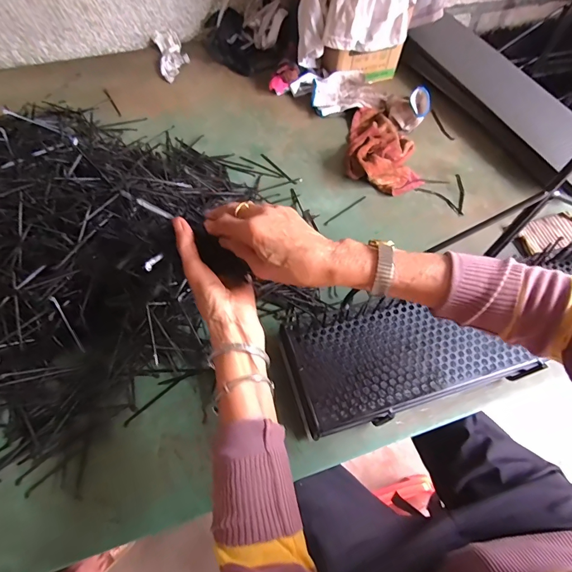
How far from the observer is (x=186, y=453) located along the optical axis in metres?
0.47

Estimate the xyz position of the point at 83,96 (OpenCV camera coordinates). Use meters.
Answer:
(-0.460, -0.429, 0.796)

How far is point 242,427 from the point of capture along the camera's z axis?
312 millimetres

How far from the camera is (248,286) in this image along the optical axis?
39.3 centimetres

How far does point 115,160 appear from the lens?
0.69m

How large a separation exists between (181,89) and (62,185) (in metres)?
0.45

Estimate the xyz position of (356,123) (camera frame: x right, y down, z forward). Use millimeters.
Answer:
(159, -366, 788)

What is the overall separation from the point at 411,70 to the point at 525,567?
953 millimetres

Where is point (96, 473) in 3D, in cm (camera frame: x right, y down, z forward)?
(-24.2, 23.9, 44.6)

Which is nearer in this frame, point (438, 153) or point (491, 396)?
point (491, 396)

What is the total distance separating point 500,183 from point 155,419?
0.76 metres

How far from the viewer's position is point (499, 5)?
46.12 inches

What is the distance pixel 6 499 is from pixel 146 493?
0.549ft

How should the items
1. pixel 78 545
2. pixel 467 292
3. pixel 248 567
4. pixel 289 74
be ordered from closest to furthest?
pixel 248 567
pixel 467 292
pixel 78 545
pixel 289 74

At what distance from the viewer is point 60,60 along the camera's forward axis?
2.868 feet

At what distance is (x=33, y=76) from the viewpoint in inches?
32.47

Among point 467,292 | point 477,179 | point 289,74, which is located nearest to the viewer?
point 467,292

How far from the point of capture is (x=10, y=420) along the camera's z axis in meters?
0.47

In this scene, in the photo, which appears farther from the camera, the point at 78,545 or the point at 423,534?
the point at 423,534

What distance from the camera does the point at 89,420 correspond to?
47.5cm

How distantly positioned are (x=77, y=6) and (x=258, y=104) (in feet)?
1.53

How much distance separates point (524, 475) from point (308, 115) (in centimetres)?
78.1

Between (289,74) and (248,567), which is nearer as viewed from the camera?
(248,567)
